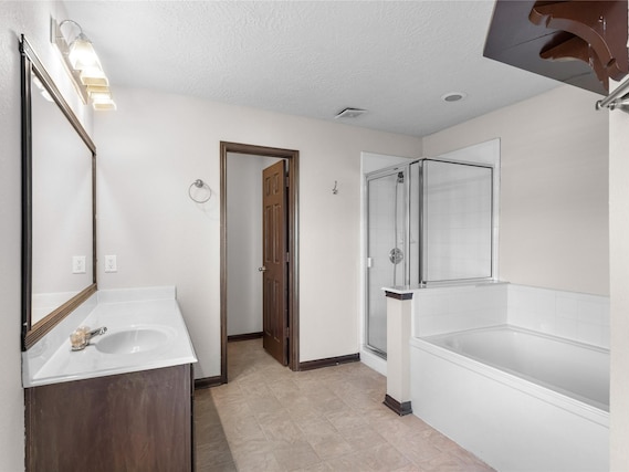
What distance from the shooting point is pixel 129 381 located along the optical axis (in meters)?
1.35

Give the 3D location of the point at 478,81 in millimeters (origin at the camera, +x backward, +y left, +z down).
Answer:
(-2617, -1209, -1142)

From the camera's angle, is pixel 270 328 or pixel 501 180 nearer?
pixel 501 180

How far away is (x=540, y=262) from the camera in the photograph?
2847 millimetres

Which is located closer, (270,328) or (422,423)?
(422,423)

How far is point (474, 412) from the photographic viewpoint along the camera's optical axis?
2.10 m

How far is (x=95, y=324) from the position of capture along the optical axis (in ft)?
6.81

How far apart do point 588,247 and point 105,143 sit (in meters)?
3.61

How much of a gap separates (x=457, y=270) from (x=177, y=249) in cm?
250

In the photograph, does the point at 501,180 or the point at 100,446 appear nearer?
the point at 100,446

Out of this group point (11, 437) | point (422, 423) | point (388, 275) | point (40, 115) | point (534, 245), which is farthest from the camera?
point (388, 275)

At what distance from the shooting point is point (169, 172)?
9.63ft

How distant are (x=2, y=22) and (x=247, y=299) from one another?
384 centimetres

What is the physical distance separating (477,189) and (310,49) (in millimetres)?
2038

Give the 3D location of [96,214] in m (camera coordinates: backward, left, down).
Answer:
(-2.67, 1.59, -0.15)

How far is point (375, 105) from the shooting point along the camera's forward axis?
312 centimetres

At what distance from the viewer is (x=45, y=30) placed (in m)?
1.55

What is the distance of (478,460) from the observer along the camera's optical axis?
2045mm

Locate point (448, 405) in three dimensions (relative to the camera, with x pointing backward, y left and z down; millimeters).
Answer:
(-2278, -858, 1083)

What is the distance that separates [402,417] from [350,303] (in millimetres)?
1328

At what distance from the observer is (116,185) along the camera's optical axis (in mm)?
2765

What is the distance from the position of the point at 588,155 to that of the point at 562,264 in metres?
0.82

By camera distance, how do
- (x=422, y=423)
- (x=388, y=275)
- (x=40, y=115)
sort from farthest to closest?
(x=388, y=275)
(x=422, y=423)
(x=40, y=115)
